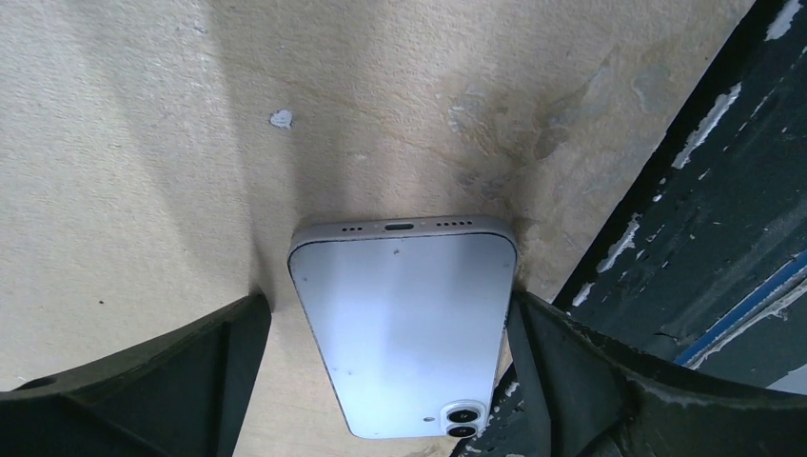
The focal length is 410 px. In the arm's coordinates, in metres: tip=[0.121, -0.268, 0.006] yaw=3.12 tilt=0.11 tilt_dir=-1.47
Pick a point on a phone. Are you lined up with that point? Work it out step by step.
Phone: pixel (404, 281)
Going straight down, the gripper lands at: (388, 301)
Error right in the picture ≈ 0.007 m
Error up in the picture ≈ 0.017 m
Picture right, in the arm's axes = (cos(yaw), sin(yaw)) = (cos(3.12), sin(3.12)) = (-1.000, 0.022)
Picture up, in the arm's axes = (-sin(yaw), cos(yaw)) = (-0.022, -1.000)
Move = error right · picture right + error up · picture up = 0.007 · (-1.000, 0.022) + 0.017 · (-0.022, -1.000) = (-0.007, -0.017) m
New position = tip + move = (0.121, -0.268) + (-0.007, -0.017) = (0.114, -0.285) m
Distance to move = √((-0.007)² + (-0.017)²) = 0.018 m
Lined up (within 0.02 m)? 0.018 < 0.02, so yes
